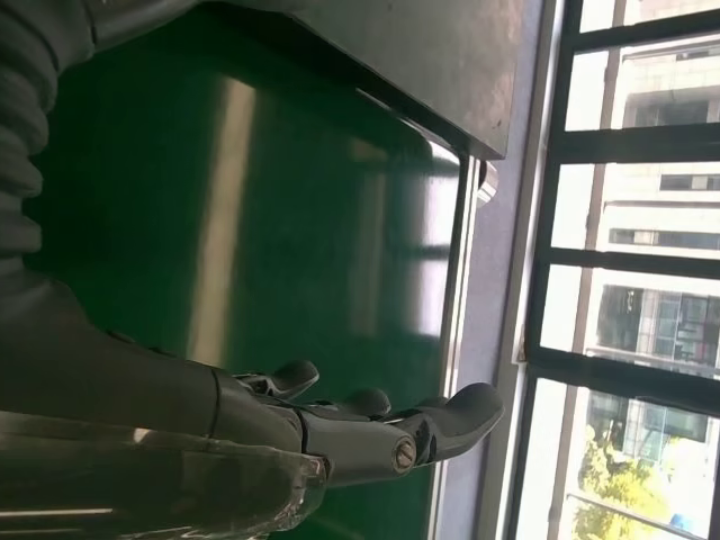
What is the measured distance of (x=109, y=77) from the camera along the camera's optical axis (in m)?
0.34

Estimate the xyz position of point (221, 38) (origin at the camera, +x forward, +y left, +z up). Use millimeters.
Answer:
(396, 109, 182)

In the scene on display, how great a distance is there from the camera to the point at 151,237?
372 mm

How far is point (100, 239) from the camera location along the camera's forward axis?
1.127ft

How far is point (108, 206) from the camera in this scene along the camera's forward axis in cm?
34.6

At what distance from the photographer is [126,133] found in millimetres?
349

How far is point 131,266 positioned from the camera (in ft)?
1.19

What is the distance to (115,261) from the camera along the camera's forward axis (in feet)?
1.16

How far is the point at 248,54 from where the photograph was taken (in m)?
0.42

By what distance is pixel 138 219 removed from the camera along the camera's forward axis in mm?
364
